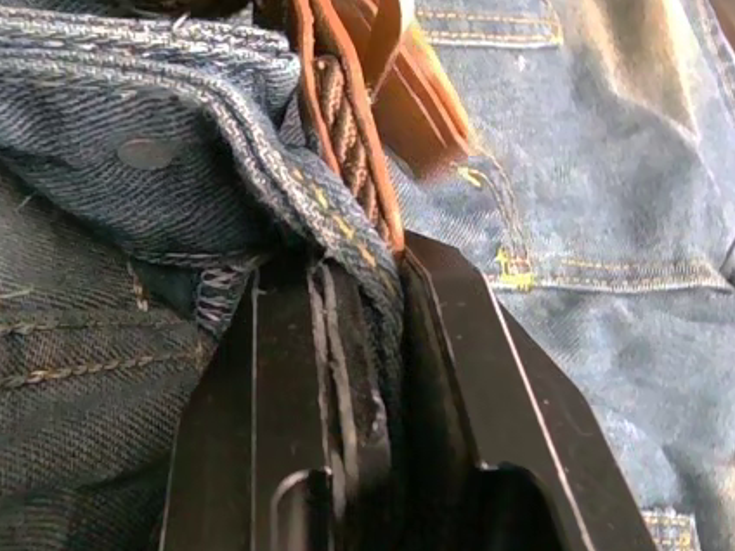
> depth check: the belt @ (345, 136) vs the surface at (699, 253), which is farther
The surface at (699, 253) sits farther back.
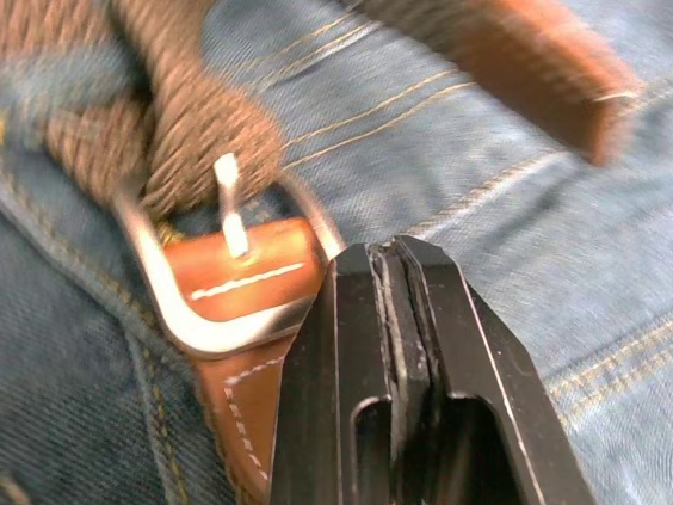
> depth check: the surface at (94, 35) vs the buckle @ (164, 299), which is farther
The surface at (94, 35) sits farther back.
